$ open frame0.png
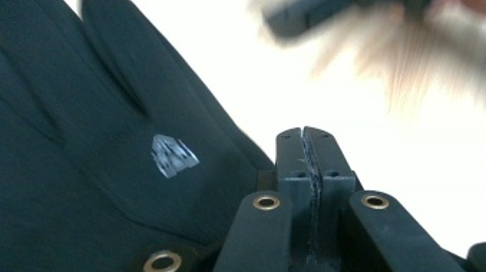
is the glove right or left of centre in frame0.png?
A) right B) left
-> B
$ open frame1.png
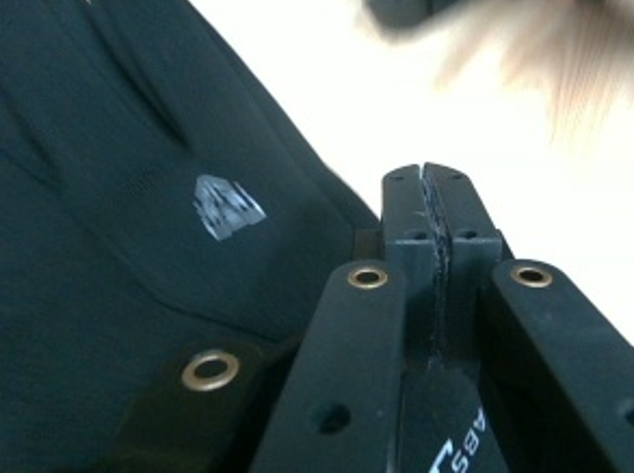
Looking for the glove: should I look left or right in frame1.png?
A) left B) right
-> A
